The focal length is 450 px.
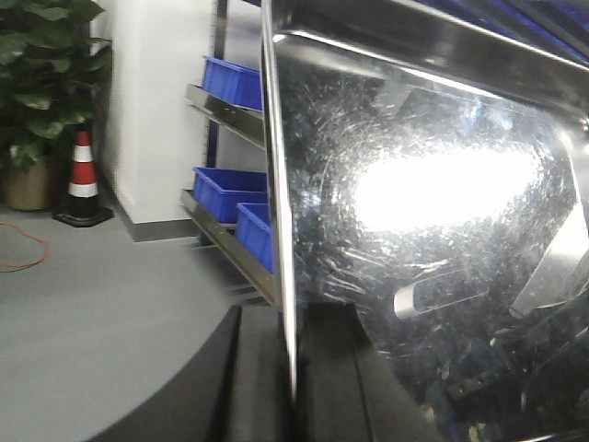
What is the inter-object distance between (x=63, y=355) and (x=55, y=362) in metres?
0.03

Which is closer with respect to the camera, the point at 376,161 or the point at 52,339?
the point at 376,161

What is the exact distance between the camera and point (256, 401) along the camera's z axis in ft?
0.28

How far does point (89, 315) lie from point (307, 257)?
179.7 centimetres

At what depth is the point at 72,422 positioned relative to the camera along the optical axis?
1306mm

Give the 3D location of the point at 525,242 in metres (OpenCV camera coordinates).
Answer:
(0.128, 0.020, 0.243)

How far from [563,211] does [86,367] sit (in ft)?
5.24

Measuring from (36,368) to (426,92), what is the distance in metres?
1.65

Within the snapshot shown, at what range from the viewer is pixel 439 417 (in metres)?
0.18

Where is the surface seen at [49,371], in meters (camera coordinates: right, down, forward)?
(-0.770, 0.548, 1.492)

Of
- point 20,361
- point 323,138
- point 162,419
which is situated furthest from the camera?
point 20,361

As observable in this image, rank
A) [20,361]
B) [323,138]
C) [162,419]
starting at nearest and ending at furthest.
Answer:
[162,419]
[323,138]
[20,361]

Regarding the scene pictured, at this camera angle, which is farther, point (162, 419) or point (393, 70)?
point (393, 70)

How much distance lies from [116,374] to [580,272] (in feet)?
5.15

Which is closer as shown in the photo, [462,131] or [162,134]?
[462,131]

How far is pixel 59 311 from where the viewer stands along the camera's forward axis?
1734 millimetres

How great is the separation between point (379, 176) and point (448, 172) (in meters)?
0.04

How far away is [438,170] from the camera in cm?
21.9

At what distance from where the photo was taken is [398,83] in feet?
0.76

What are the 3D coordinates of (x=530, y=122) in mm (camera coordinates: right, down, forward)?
(149, -49, 276)

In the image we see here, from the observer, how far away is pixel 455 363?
0.661 feet

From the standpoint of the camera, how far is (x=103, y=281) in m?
1.93

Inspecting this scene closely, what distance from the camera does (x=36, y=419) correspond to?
1.29 metres
